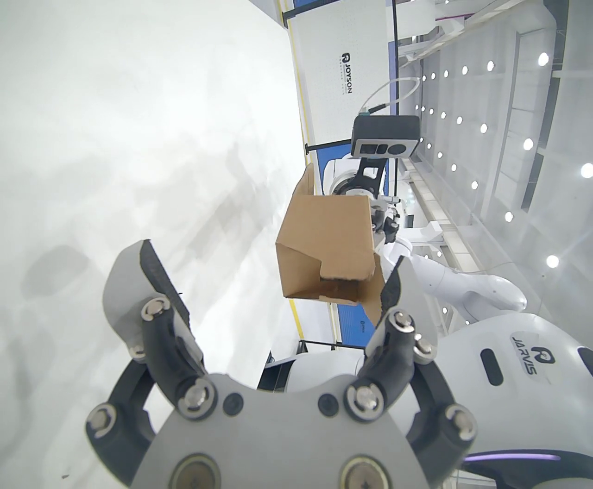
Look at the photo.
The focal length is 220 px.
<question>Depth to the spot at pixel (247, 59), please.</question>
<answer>0.353 m</answer>
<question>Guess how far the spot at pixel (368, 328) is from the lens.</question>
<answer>3.875 m</answer>
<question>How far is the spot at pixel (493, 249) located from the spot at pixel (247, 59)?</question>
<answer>5.765 m</answer>
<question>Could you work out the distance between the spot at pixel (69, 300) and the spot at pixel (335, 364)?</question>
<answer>0.570 m</answer>
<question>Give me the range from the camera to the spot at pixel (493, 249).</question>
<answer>4.215 m</answer>
